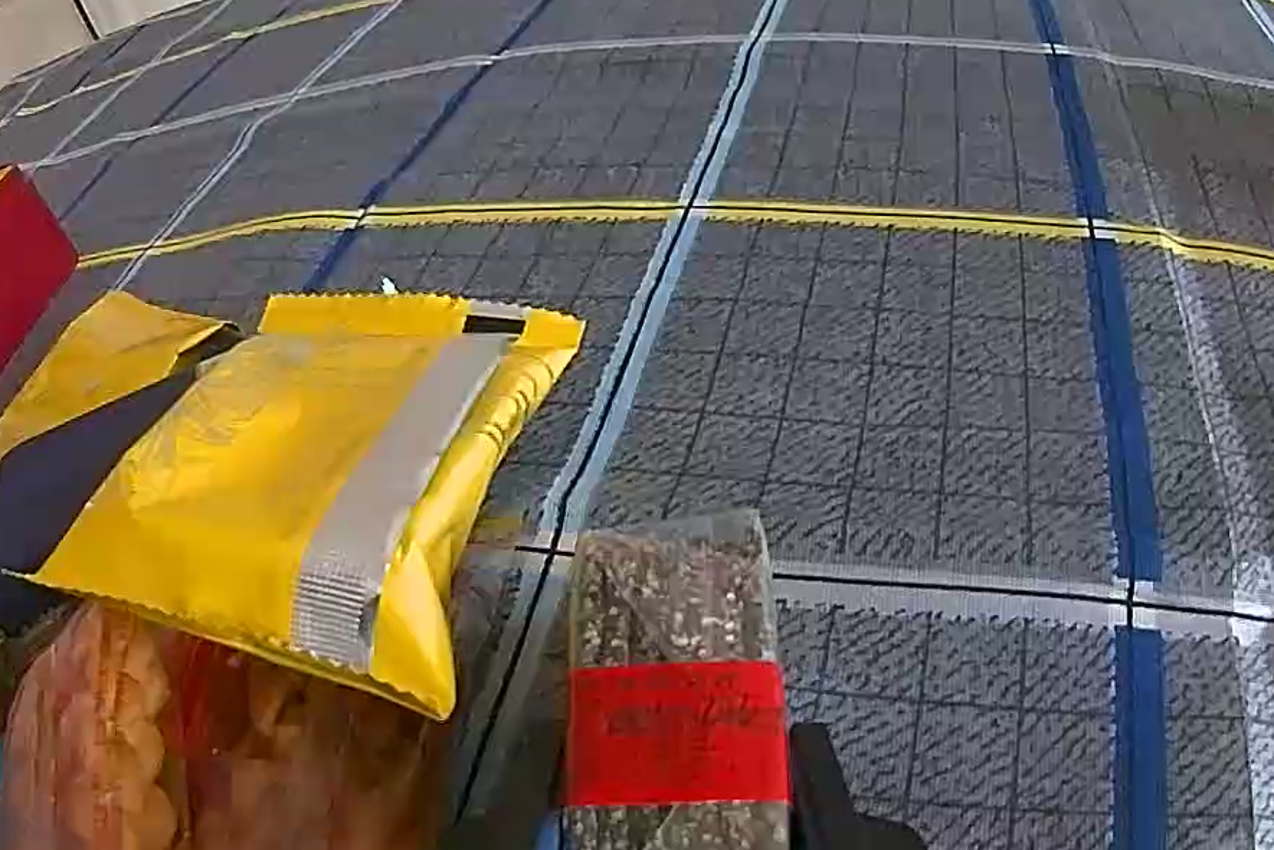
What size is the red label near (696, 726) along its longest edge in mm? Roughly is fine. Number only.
25
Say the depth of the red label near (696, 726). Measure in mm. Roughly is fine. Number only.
100
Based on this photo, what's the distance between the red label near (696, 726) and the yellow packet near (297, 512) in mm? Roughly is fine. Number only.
66
